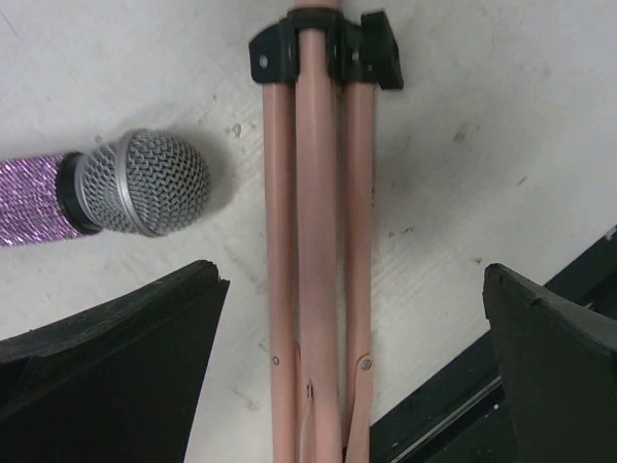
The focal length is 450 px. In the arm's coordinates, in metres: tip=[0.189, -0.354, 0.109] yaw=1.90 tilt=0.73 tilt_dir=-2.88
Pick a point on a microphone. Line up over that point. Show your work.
Microphone: at (132, 187)
Going straight down, the gripper lands at: (347, 228)
Offset right in the picture ≈ -0.091 m
Offset up in the picture ≈ 0.025 m
Picture right, in the arm's axes = (cos(yaw), sin(yaw)) = (cos(1.90), sin(1.90)) = (-0.323, 0.946)
Picture up, in the arm's axes = (-sin(yaw), cos(yaw)) = (-0.946, -0.323)
Move = offset right × picture right + offset up × picture up = -0.091 × (-0.323, 0.946) + 0.025 × (-0.946, -0.323) = (0.006, -0.094) m
New position = tip + move = (0.189, -0.354) + (0.006, -0.094) = (0.195, -0.448) m
Length of the move = √(0.006² + (-0.094)²) = 0.094 m
Already lined up (within 0.02 m)? 0.094 ≥ 0.02, so no
